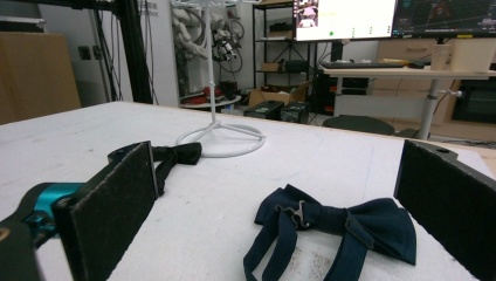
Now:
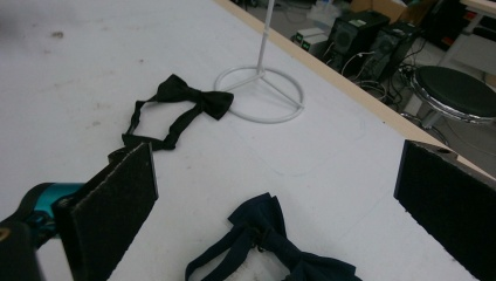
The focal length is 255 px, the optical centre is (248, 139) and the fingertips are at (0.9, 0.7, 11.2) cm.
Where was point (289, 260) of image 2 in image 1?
[337, 220]
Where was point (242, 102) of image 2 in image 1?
[210, 149]
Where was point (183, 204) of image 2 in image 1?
[200, 229]
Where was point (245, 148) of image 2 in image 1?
[233, 173]
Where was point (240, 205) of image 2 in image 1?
[259, 206]
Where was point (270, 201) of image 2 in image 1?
[287, 190]
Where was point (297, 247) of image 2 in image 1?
[336, 207]
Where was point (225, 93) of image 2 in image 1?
[192, 143]
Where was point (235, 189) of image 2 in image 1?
[245, 201]
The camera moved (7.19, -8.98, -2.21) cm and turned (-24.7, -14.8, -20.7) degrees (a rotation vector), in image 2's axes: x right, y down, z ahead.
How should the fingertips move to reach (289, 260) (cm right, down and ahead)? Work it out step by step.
In image 1: (337, 220)
Lens distortion: small
With the camera's turn undone = (337, 220) rotated by (24.7, 14.8, 20.7) degrees = (392, 151)
Shift in y = 151 - 260 = -109 px
Pixels from centre = 151 - 139 = 12 px
Depth = (focal length * move down - pixels from centre * move ahead) / shift = (255 * (-8.98) - 12 * (-2.21)) / (-109) = (-2289.9 - (-26.52)) / (-109) = -2263.38 / (-109) = 20.8 cm
Right of the camera = (x - centre x) * depth / focal length = (289 - 248) * 20.8 / 255 = 3.3 cm
Down from the camera = (y - centre y) * depth / focal length = (260 - 139) * 20.8 / 255 = 9.9 cm
Offset = (right, down, depth) - fingertips = (3.3, 9.9, 20.8) - (0.9, 0.7, 11.2) = (2.4, 9.2, 9.6) cm
Between the fingers? no
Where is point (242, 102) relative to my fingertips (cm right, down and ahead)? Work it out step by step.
In image 1: (210, 149)
Lens distortion: small
With the camera's turn undone = (210, 149) rotated by (24.7, 14.8, 20.7) degrees = (296, 33)
Shift in y = 33 - 102 = -69 px
Pixels from centre = 33 - 139 = -106 px
Depth = (focal length * move down - pixels from centre * move ahead) / shift = (255 * (-8.98) - (-106) * (-2.21)) / (-69) = (-2289.9 - 234.26) / (-69) = -2524.16 / (-69) = 36.6 cm
Right of the camera = (x - centre x) * depth / focal length = (242 - 248) * 36.6 / 255 = -0.9 cm
Down from the camera = (y - centre y) * depth / focal length = (102 - 139) * 36.6 / 255 = -5.3 cm
Offset = (right, down, depth) - fingertips = (-0.9, -5.3, 36.6) - (0.9, 0.7, 11.2) = (-1.8, -6.0, 25.4) cm
Between the fingers? no
